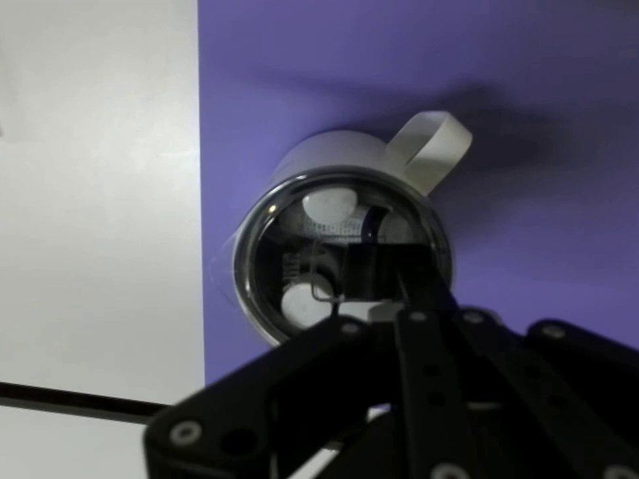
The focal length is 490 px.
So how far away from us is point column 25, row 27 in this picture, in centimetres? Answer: It's 26 centimetres away.
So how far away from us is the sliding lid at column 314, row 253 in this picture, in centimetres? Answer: It's 20 centimetres away.
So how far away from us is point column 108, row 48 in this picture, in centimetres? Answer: It's 26 centimetres away.
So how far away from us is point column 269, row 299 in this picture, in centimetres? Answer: It's 20 centimetres away.
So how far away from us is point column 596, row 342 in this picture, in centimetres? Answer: It's 11 centimetres away.
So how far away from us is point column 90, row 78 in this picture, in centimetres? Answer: It's 26 centimetres away.
